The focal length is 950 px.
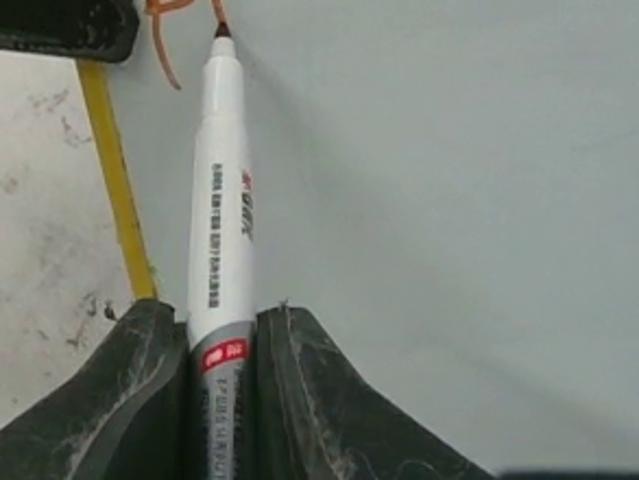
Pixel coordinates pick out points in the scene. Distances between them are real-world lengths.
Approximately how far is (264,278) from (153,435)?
12.9 centimetres

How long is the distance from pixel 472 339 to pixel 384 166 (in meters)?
0.050

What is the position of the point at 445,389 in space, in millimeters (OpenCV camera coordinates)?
(30, 36, 236)

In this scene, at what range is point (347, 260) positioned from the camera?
218 mm

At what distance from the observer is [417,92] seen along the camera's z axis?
19.1 cm

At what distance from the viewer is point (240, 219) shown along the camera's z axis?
14.4cm

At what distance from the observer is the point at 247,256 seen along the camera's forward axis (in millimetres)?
141

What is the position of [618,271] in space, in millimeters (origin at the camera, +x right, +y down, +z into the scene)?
(63, 7, 209)

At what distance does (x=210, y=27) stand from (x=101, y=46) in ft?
0.073

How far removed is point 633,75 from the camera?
0.182 meters

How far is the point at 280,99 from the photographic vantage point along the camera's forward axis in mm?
195

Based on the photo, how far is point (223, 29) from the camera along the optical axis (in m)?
0.185

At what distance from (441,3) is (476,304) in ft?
0.240

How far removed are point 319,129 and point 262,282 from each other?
0.043 metres

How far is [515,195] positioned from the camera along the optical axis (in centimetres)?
20.2

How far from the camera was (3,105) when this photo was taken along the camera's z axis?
1.286 feet

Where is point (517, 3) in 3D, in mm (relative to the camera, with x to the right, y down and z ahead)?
(36, -44, 177)

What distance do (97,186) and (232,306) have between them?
248mm
